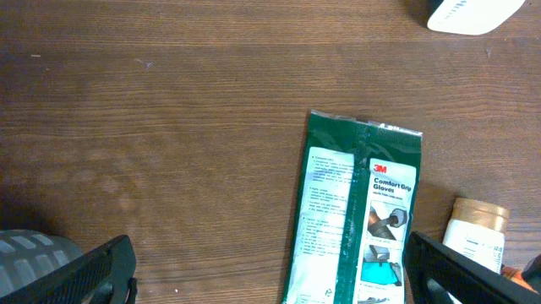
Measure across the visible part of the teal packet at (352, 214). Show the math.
Physical size ~ 13.0 cm
Endpoints: (296, 207), (410, 222)
Apparent size = sqrt((410 - 296)**2 + (222 - 207)**2) = 115 px
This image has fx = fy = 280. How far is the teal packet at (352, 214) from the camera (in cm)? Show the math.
Depth = focal length * physical size / apparent size = 280 * 13.0 / 115 = 31.7 cm
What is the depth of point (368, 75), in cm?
34.6
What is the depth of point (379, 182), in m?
0.311
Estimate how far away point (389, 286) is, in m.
0.293
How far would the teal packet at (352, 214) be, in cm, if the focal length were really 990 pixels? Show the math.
Depth = focal length * physical size / apparent size = 990 * 13.0 / 115 = 111.9 cm
